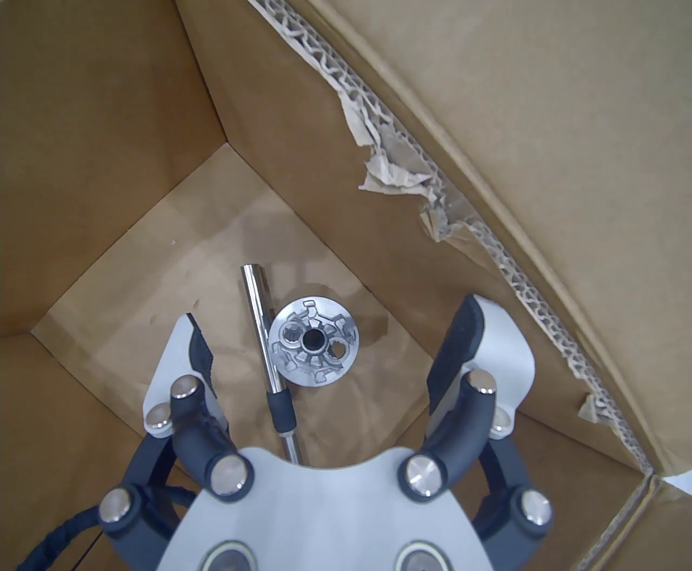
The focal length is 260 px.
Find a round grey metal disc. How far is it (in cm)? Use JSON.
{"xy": [313, 336], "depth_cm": 17.9}
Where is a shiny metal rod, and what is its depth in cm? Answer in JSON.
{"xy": [263, 312], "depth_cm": 19.1}
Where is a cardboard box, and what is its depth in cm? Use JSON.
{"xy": [150, 173], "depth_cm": 16.2}
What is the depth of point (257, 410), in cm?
20.9
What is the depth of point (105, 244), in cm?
18.3
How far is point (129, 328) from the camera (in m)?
0.19
